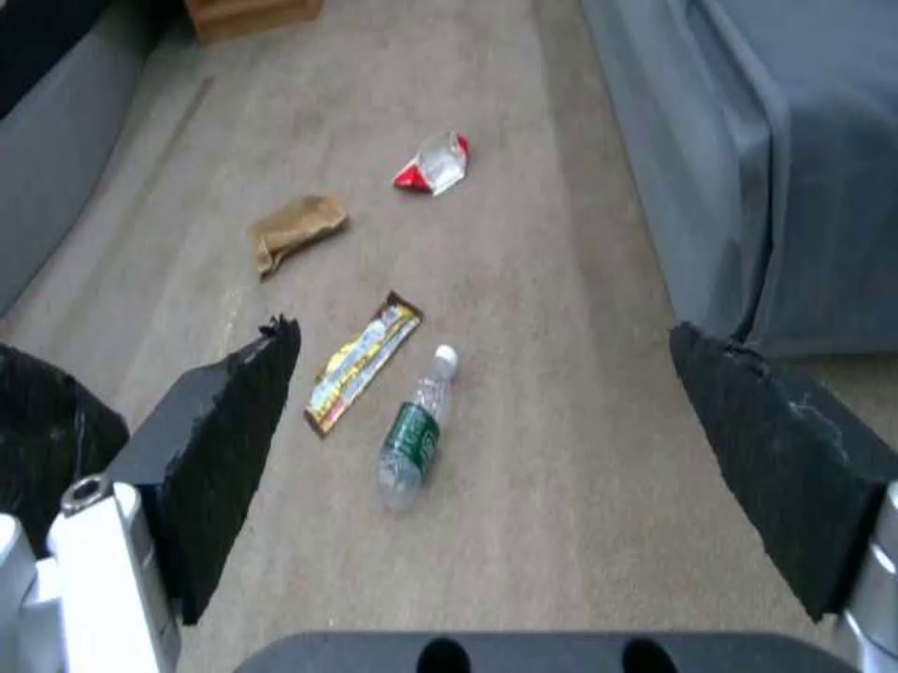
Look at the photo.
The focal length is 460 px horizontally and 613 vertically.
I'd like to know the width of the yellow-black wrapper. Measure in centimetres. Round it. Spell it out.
Seven centimetres

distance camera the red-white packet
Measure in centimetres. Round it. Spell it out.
Eighty-eight centimetres

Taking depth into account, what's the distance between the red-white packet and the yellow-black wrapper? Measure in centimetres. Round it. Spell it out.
Thirty-six centimetres

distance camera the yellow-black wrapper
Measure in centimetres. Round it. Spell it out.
Sixty-nine centimetres

